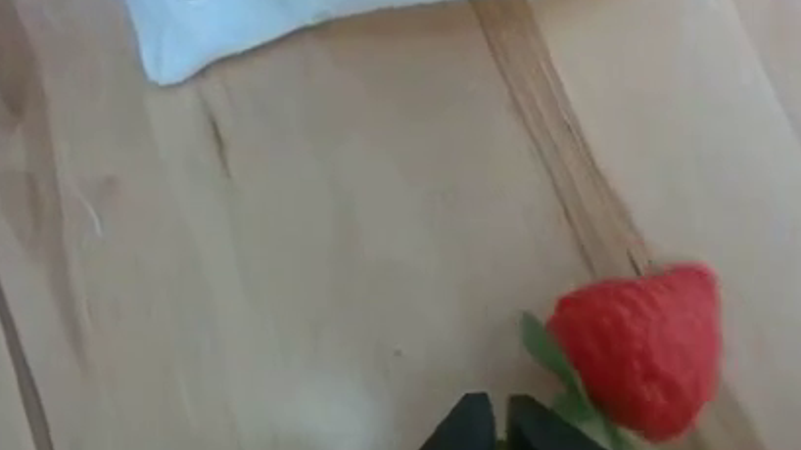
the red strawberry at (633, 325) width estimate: 2.7 centimetres
